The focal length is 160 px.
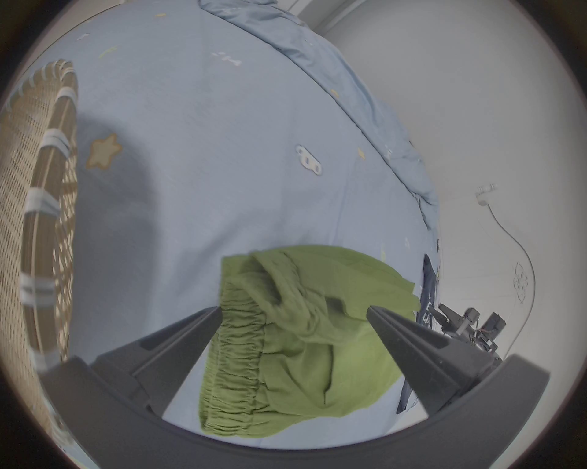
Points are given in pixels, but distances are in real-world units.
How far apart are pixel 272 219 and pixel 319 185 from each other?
94mm

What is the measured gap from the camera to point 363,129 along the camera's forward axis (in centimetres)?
36.9

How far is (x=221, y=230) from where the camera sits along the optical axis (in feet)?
0.416

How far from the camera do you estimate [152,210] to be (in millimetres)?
95

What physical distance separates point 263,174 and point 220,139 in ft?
0.192

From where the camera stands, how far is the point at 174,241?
0.103 metres

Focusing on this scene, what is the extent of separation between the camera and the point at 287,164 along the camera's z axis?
184mm

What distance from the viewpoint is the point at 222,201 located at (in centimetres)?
13.1

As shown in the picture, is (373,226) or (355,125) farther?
(355,125)

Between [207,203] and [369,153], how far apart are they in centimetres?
40.5

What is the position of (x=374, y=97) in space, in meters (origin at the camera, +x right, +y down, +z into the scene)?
(0.245, -0.419, 0.352)

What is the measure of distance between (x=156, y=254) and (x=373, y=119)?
570mm

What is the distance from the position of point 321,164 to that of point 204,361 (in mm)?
271

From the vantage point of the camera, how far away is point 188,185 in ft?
0.377

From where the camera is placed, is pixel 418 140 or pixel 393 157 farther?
pixel 418 140

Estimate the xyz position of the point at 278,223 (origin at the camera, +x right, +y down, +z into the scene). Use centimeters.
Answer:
(-1.5, -1.1, 16.3)

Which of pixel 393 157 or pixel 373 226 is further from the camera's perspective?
pixel 393 157

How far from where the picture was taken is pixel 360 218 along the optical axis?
0.263 m

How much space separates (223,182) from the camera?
134 mm

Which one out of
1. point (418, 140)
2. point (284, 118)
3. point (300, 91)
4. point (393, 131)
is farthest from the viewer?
point (418, 140)

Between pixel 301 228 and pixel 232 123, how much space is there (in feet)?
0.475

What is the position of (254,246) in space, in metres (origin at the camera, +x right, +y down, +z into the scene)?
(-0.036, 0.011, 0.143)

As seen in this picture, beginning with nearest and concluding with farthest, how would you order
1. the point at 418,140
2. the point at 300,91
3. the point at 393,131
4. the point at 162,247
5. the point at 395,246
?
1. the point at 162,247
2. the point at 300,91
3. the point at 395,246
4. the point at 393,131
5. the point at 418,140
